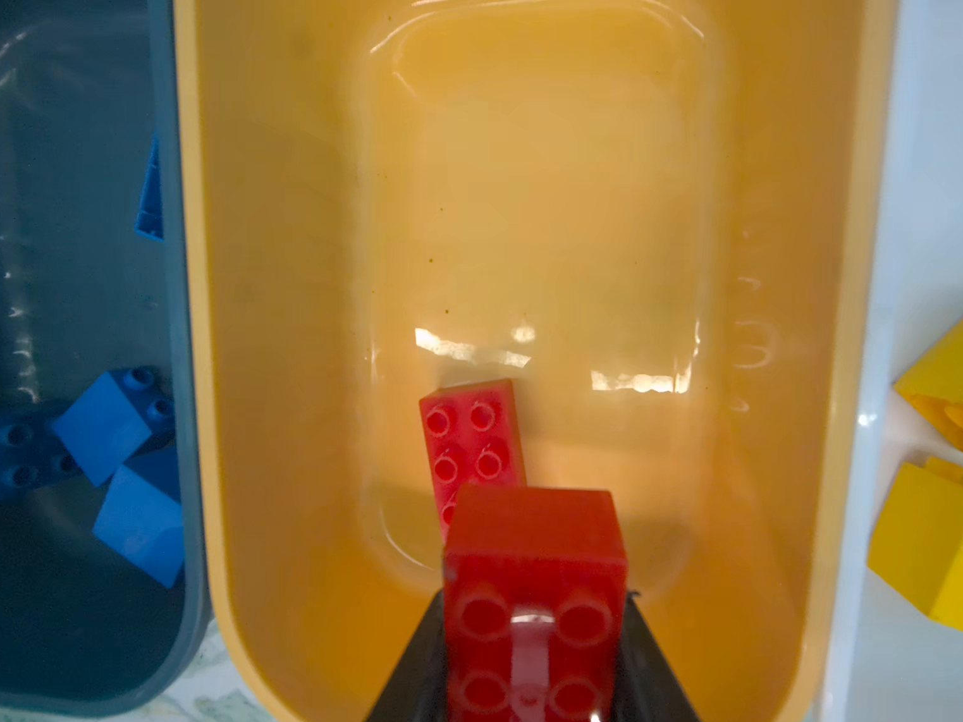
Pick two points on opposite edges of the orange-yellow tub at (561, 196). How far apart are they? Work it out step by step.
Actual size ≈ 16.3 cm
Edge pixels: (196, 378), (856, 378)
Size in pixels = 856 − 196 = 660 px
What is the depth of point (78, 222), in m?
0.184
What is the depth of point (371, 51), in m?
0.161
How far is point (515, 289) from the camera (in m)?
0.165
